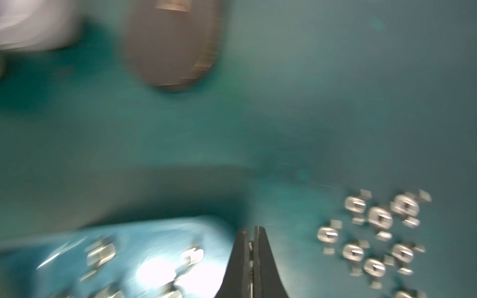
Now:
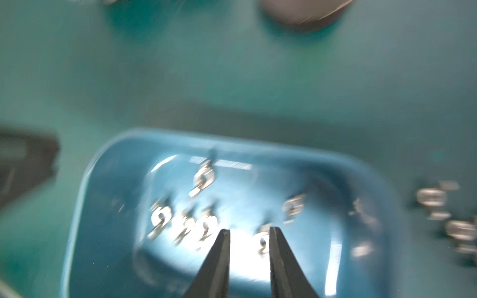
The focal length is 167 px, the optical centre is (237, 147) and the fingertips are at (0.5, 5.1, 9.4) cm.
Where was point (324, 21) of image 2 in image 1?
[199, 77]
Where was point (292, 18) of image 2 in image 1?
[163, 84]
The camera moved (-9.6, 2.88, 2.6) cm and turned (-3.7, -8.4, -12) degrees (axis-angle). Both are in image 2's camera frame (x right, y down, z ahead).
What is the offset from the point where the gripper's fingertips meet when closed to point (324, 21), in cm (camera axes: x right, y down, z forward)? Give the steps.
Match in image 1: (199, 77)
Lens distortion: small
Without the rotation = (199, 77) rotated by (3.7, 8.4, 12) degrees = (240, 61)
Disparity in x = 240 - 324 = -84 px
Pixels from centre = 240 - 237 = 3 px
Depth = (focal length · move right - pixels from centre · move ahead) / disparity = (167 · (-9.6) - 3 · 2.6) / (-84) = (-1603.2 - 7.8) / (-84) = -1611 / (-84) = 19.2 cm
Right of the camera ≈ 9.9 cm
Down from the camera ≈ -13.5 cm
From the fingertips = (right, down, depth) - fingertips = (9.9, -13.5, 19.2) - (0.5, 5.1, 9.4) = (9.4, -18.6, 9.8) cm
If I closed now, would that point be between the fingertips? no
